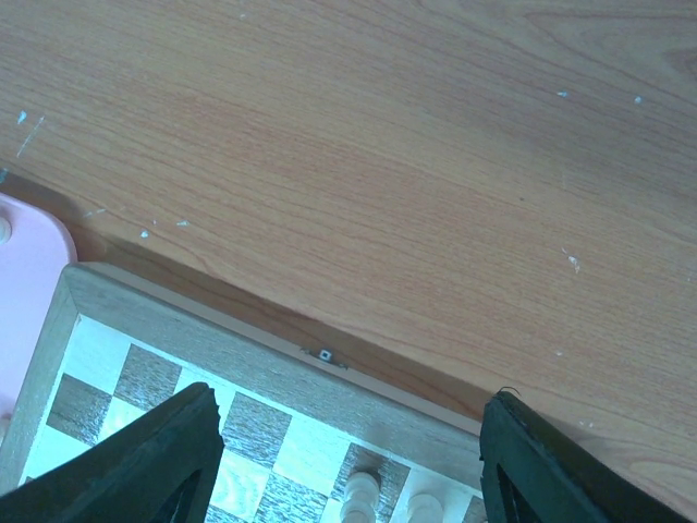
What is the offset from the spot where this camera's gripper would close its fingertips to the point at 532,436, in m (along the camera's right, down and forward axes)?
(0.029, -0.005, -0.025)

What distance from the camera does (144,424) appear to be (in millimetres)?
75

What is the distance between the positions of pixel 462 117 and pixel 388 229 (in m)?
0.069

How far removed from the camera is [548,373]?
21.5cm

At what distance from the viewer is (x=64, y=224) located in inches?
9.85

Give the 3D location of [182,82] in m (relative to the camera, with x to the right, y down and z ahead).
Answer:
(-0.094, -0.101, 0.240)

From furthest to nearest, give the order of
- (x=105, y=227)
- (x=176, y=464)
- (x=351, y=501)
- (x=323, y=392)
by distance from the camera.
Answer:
1. (x=105, y=227)
2. (x=323, y=392)
3. (x=351, y=501)
4. (x=176, y=464)

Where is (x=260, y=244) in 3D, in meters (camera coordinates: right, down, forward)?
(-0.048, -0.009, 0.234)

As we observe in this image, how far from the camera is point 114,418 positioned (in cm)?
22.0

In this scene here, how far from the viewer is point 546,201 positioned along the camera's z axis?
215 millimetres

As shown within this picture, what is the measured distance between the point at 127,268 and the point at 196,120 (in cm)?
9.4

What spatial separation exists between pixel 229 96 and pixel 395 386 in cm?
18.2

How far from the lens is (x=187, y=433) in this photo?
0.078 meters

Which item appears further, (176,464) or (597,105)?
(597,105)

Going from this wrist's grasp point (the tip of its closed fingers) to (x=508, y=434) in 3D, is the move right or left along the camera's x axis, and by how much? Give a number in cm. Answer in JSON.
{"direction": "right", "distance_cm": 2.8}

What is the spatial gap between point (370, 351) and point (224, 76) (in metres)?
0.171

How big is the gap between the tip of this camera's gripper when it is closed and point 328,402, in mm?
115

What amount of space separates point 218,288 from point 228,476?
0.319 ft

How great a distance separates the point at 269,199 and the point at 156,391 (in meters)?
0.116

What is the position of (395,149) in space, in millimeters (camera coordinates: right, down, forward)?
(25, -58, 224)

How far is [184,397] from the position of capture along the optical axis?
86mm

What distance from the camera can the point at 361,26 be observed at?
8.91 inches

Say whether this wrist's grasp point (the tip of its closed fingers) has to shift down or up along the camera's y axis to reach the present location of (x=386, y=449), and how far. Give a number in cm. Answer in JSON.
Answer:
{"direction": "down", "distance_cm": 5.6}

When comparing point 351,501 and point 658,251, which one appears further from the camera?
point 658,251

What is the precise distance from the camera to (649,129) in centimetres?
20.8

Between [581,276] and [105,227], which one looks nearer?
[581,276]

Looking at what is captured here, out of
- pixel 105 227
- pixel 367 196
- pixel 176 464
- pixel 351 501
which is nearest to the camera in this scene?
pixel 176 464
